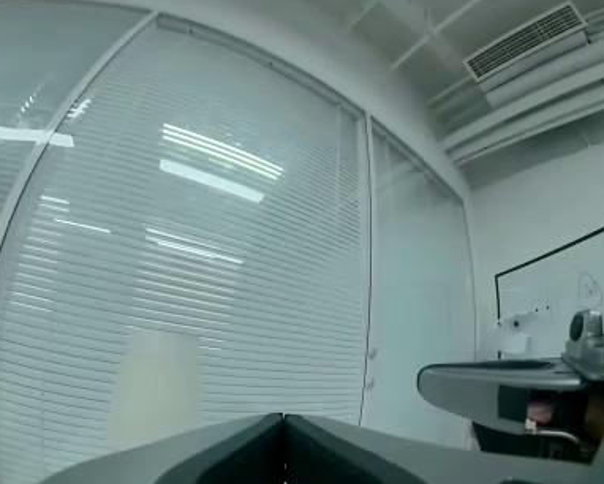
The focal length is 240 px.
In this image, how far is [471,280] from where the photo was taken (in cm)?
150.1

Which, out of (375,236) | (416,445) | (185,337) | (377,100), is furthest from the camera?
(377,100)

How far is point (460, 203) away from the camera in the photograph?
1761 millimetres

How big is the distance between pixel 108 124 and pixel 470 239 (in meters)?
2.134

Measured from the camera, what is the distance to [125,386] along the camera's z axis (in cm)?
24.2

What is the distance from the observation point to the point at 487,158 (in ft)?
6.308

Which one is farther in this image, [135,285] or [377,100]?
[377,100]

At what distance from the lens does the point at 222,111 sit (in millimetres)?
790

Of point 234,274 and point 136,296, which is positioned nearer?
point 136,296

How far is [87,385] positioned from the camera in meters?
0.345

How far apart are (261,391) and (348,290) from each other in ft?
1.470

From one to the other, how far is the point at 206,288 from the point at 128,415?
36.7cm

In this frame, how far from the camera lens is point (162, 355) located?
0.275 meters

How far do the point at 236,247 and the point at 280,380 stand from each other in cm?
39.6

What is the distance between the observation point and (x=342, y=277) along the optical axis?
0.819 metres

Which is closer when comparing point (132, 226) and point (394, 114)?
point (132, 226)

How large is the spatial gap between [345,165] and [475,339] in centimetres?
139.2

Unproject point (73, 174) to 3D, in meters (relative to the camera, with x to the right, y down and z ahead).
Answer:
(-0.577, -0.209, 0.474)

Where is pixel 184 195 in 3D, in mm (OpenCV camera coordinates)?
(-318, -138, 621)

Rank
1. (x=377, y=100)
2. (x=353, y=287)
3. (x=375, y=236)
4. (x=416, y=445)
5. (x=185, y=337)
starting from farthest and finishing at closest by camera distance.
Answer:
(x=377, y=100), (x=375, y=236), (x=353, y=287), (x=185, y=337), (x=416, y=445)

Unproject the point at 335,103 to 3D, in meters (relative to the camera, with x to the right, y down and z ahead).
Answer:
(0.179, -0.724, 1.211)

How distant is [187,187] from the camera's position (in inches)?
24.92

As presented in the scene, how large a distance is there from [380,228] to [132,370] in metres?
0.990
